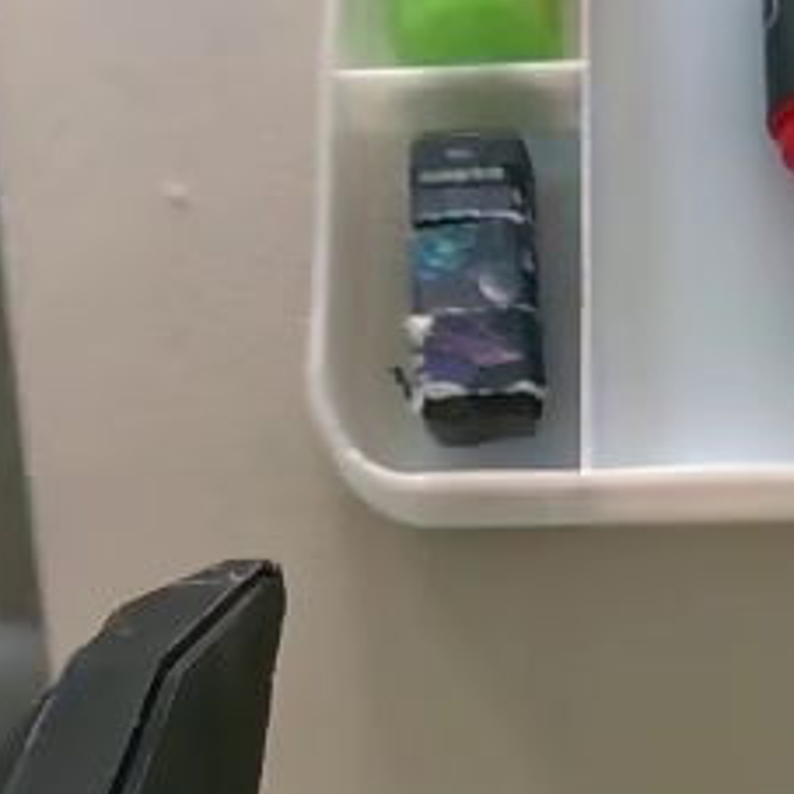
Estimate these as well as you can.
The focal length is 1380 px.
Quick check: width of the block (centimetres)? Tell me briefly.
1.8 centimeters or so.
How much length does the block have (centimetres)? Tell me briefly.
4.4 centimeters or so.
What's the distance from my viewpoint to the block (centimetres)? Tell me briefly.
Around 19.1 centimeters.
